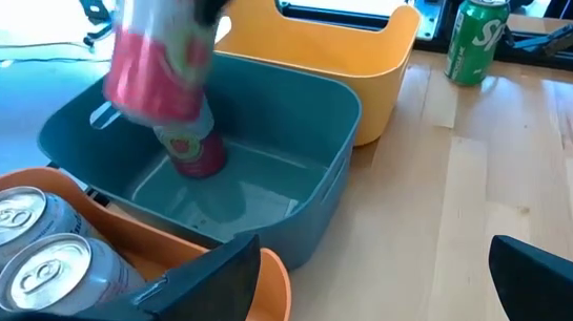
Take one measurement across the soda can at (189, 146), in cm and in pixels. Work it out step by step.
Actual size ≈ 6.0 cm
Edge pixels: (171, 157), (217, 132)
Apparent size = √((217 − 171)² + (157 − 132)²) = 52 px
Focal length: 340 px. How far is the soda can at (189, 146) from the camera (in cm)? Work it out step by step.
Depth = focal length × actual size ÷ apparent size = 340 × 6.0 ÷ 52 = 39.2 cm
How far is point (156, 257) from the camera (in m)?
0.327
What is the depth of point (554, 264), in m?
0.080
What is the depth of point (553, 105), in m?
0.499
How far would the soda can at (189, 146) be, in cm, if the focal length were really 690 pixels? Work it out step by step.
Depth = focal length × actual size ÷ apparent size = 690 × 6.0 ÷ 52 = 79.6 cm
